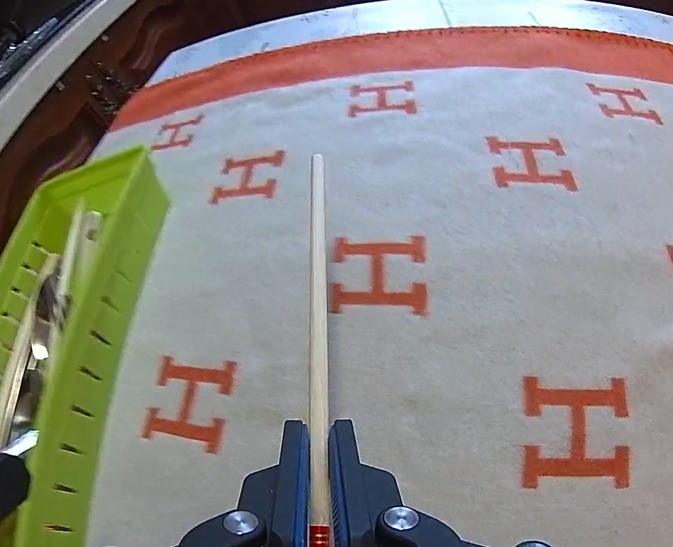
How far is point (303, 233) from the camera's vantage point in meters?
0.236

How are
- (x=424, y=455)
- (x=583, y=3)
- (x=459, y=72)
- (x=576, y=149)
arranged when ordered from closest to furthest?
(x=424, y=455)
(x=576, y=149)
(x=459, y=72)
(x=583, y=3)

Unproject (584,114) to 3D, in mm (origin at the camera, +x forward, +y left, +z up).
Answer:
(239, -162, 109)

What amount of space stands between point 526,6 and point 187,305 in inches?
16.59

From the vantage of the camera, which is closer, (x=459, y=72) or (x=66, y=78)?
(x=459, y=72)

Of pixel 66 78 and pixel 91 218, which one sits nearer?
pixel 91 218

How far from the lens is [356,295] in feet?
0.672

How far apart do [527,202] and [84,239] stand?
24.7 cm

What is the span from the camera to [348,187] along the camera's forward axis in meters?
0.247

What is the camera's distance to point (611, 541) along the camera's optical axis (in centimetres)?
11.5

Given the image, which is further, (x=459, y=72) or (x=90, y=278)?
(x=459, y=72)

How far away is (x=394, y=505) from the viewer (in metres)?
0.081

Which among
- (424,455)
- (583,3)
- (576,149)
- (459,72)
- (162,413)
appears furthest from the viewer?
(583,3)

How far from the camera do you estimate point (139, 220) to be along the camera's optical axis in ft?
0.807

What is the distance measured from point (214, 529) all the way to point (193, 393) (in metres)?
0.136

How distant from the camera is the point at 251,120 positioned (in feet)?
1.041

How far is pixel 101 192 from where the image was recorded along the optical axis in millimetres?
288

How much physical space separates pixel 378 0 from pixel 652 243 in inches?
31.95

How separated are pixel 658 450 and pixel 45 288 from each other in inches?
13.27

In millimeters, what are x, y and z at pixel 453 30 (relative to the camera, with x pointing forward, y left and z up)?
(332, -103, 216)

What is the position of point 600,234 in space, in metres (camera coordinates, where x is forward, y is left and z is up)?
(0.190, -0.132, 0.024)

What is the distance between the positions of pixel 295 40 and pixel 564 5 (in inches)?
11.16

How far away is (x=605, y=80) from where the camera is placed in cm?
25.6
